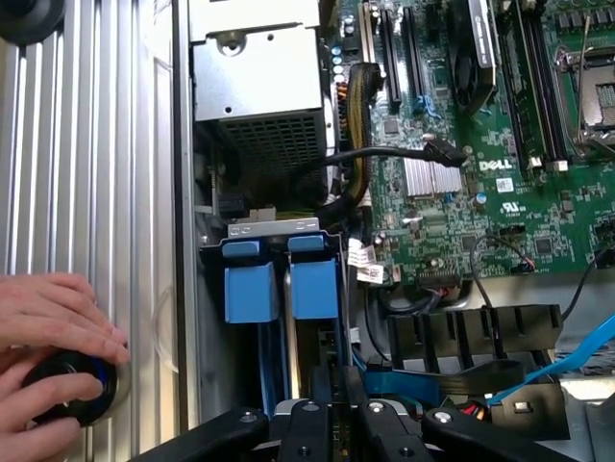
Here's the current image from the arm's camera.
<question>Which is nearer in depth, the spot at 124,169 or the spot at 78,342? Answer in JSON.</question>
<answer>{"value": "spot at 78,342"}</answer>
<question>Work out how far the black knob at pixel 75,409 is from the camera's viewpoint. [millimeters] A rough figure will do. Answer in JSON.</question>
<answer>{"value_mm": 289}</answer>
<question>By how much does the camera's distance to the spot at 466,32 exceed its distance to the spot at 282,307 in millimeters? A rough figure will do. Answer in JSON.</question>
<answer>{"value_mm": 89}</answer>
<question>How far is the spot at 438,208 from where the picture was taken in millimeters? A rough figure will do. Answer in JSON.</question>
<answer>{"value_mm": 317}</answer>
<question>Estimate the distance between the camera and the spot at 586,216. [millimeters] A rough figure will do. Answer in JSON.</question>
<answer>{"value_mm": 308}</answer>
